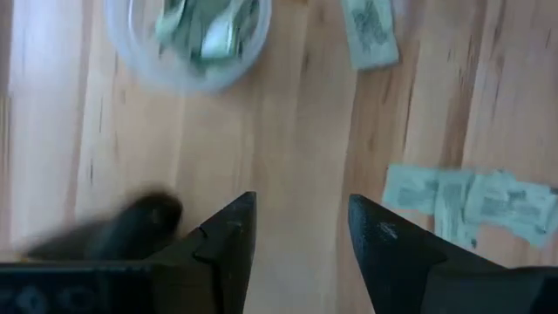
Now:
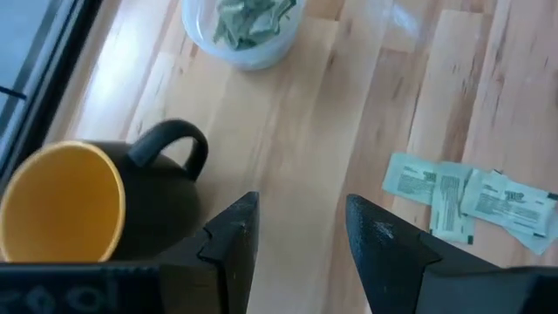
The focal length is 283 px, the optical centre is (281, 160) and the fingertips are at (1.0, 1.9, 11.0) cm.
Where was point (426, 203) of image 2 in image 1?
[428, 213]
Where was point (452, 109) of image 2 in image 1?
[450, 104]
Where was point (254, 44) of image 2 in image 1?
[211, 63]
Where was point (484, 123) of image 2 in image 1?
[484, 116]
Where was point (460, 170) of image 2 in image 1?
[462, 175]
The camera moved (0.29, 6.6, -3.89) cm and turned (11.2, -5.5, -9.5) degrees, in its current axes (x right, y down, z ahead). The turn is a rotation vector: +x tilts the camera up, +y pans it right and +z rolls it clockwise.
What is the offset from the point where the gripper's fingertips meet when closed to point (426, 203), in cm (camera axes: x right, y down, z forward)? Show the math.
Match in image 1: (428, 213)
Lens distortion: small
Corrected for the turn = (428, 213) rotated by (-11.2, 5.5, 9.5) degrees = (459, 308)
Disparity in y = 308 − 203 = 105 px
Pixels from centre = 308 − 160 = 148 px
Depth = (focal length × move down − pixels from centre × move ahead) ÷ disparity = (283 × 6.6 − 148 × (-3.89)) ÷ 105 = (1867.8 − (-575.72)) ÷ 105 = 2443.52 ÷ 105 = 23.3 cm
Right of the camera = (x − centre x) × depth ÷ focal length = (426 − 281) × 23.3 ÷ 283 = 11.9 cm
Down from the camera = (y − centre y) × depth ÷ focal length = (203 − 160) × 23.3 ÷ 283 = 3.5 cm
From the fingertips = (right, down, depth) − fingertips = (11.9, 3.5, 23.3) − (1.0, 1.9, 11.0) = (10.9, 1.6, 12.3) cm
Would closing now pinch that exact spot? no
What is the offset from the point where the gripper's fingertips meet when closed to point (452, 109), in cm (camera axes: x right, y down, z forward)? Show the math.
Match in image 1: (450, 104)
Lens distortion: small
Corrected for the turn = (450, 104) rotated by (-11.2, 5.5, 9.5) degrees = (490, 190)
Disparity in y = 190 − 109 = 81 px
Pixels from centre = 190 − 160 = 30 px
Depth = (focal length × move down − pixels from centre × move ahead) ÷ disparity = (283 × 6.6 − 30 × (-3.89)) ÷ 81 = (1867.8 − (-116.7)) ÷ 81 = 1984.5 ÷ 81 = 24.5 cm
Right of the camera ≈ 15.0 cm
Down from the camera ≈ -4.5 cm
From the fingertips = (right, down, depth) − fingertips = (15.0, -4.5, 24.5) − (1.0, 1.9, 11.0) = (14.0, -6.4, 13.5) cm
Would closing now pinch that exact spot? no
